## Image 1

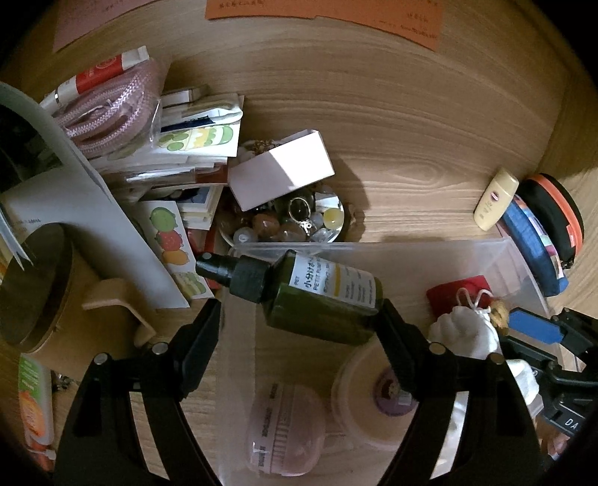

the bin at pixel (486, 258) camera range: 17.6 centimeters
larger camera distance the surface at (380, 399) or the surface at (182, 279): The surface at (182, 279)
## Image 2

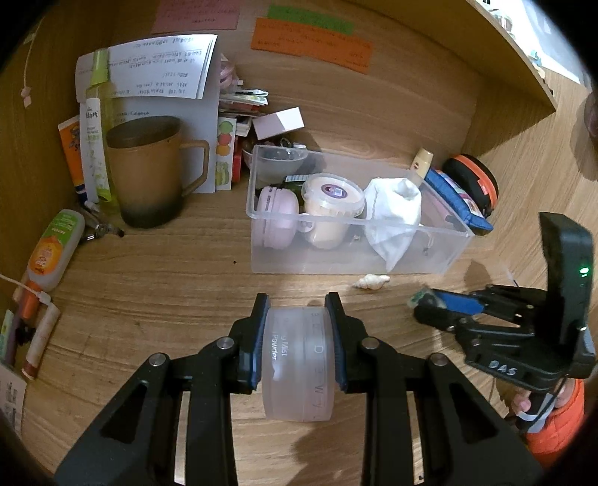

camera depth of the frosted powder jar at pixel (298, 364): 8.4 centimeters
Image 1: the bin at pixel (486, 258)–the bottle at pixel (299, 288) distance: 20.6 centimeters
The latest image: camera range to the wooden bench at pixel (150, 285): 18.2 centimeters
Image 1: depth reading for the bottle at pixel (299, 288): 9.6 centimeters
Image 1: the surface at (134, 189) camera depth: 9.7 centimeters
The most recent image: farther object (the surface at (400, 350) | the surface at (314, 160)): The surface at (314, 160)
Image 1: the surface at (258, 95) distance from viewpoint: 16.8 centimeters
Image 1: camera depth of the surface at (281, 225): 16.9 centimeters
